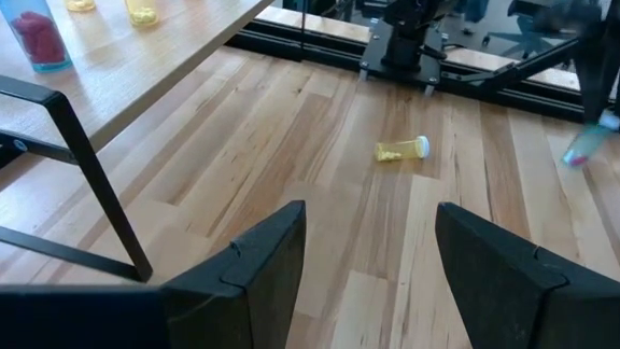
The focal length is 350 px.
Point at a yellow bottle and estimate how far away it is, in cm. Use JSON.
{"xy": [81, 0], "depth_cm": 29.4}
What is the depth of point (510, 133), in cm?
48.6
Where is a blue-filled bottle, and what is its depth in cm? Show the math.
Position in the image: (591, 138)
Opposite edges: (567, 164), (614, 115)
Apparent span = √((614 − 567)² + (164 − 115)²) = 68 px
True span ≈ 7.9 cm
Depth = focal length × true span / apparent span = 350 × 7.9 / 68 = 40.7 cm
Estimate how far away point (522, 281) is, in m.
0.065
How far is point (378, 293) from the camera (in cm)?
29.3
